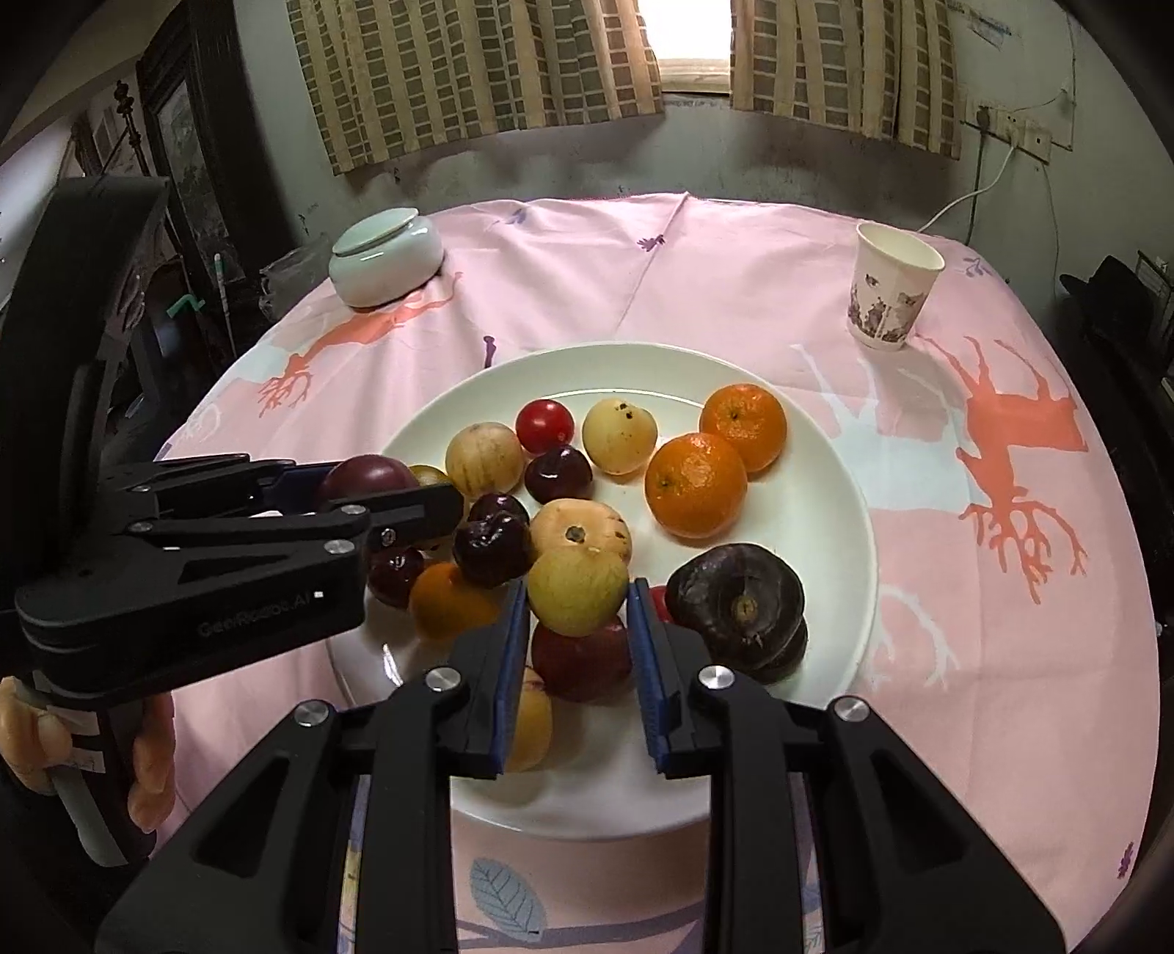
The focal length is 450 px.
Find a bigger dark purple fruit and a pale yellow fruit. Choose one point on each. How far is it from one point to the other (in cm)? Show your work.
Bigger dark purple fruit: pixel (560, 475), depth: about 21.8 cm
Pale yellow fruit: pixel (617, 428), depth: about 21.5 cm
Gap across the image: about 3.5 cm
Depth gap = 21.8 - 21.5 = 0.3 cm
Straight-line distance = sqrt(gap across the image^2 + depth gap^2) = sqrt(3.5^2 + 0.3^2) = 3.5 cm
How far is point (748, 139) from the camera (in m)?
0.71
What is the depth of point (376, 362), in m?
0.36
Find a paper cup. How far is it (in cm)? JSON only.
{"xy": [899, 269], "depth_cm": 22.2}
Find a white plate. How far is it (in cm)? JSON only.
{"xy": [596, 787], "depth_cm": 14.4}
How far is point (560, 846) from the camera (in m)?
0.14
